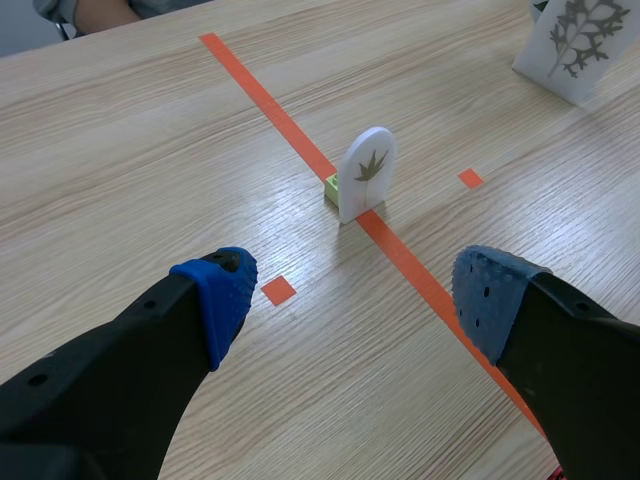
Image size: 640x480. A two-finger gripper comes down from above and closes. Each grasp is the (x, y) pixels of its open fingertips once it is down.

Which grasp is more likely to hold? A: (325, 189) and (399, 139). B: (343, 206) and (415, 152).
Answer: A

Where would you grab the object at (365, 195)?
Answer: [[335, 153], [398, 175]]

